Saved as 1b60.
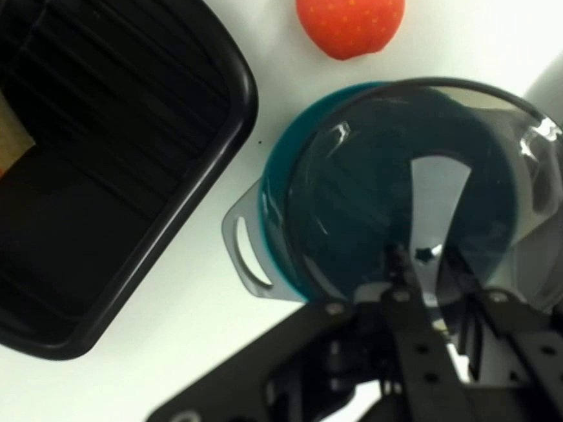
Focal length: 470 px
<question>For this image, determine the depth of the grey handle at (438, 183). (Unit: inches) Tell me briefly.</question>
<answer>6.2 in, roughly.</answer>
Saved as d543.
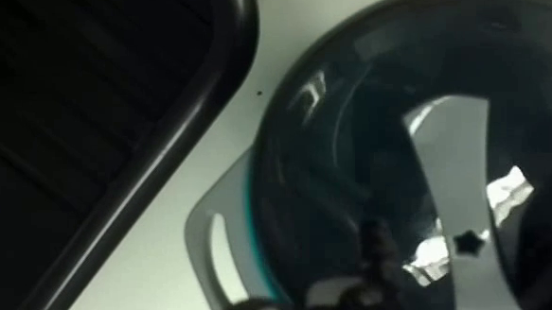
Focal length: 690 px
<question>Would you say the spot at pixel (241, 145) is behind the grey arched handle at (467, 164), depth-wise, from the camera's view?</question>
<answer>yes</answer>
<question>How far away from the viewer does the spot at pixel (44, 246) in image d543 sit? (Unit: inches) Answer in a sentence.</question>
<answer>It's 11.4 in away.</answer>
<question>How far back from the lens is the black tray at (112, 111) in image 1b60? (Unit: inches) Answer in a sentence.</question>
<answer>It's roughly 11.8 in from the lens.</answer>
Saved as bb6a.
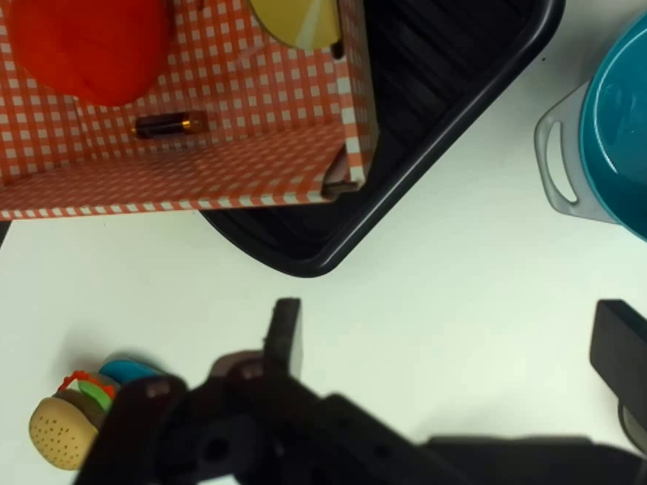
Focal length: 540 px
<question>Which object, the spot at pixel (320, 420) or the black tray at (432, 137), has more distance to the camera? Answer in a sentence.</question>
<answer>The black tray at (432, 137) is the farther one.</answer>
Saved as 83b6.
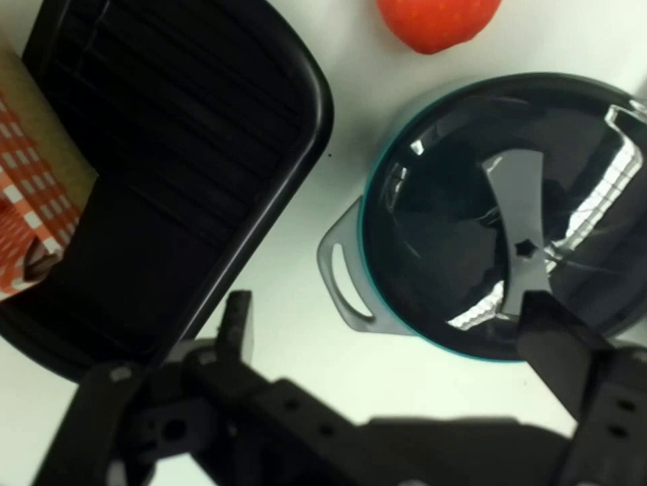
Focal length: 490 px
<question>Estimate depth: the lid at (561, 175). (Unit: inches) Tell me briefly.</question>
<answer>Depth: 6.8 in.</answer>
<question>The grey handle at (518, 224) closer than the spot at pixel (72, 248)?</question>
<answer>yes</answer>
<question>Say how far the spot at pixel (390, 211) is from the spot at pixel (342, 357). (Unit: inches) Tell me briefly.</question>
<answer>Around 5.9 in.</answer>
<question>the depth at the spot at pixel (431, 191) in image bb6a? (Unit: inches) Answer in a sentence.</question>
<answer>The depth is 13.4 in.</answer>
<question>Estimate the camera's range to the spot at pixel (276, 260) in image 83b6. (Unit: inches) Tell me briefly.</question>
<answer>11.7 in.</answer>
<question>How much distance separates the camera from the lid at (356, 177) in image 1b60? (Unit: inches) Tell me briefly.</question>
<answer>Roughly 6.4 in from the viewpoint.</answer>
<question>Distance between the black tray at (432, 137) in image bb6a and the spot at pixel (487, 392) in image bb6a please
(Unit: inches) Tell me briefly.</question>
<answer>Somewhere around 7.4 in.</answer>
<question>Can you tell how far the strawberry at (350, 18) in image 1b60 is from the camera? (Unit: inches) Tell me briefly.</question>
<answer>About 8.7 in.</answer>
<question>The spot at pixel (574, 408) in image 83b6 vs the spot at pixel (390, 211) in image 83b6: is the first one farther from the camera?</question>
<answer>no</answer>
